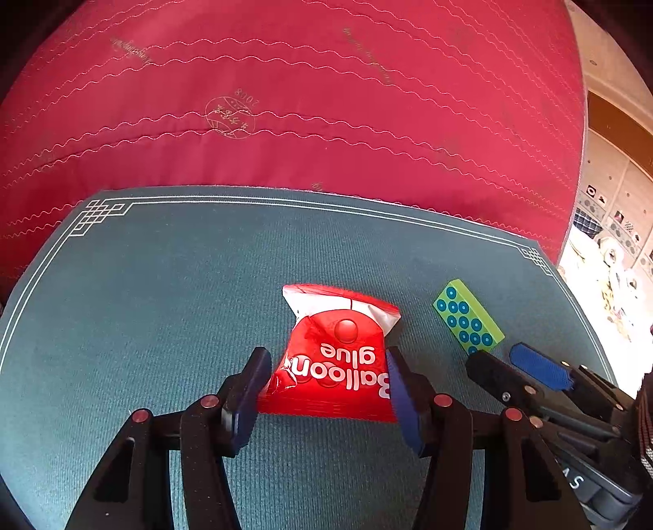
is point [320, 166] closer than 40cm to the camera yes
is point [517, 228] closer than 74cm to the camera yes
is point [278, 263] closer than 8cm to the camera no
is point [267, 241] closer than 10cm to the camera no
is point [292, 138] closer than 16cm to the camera no
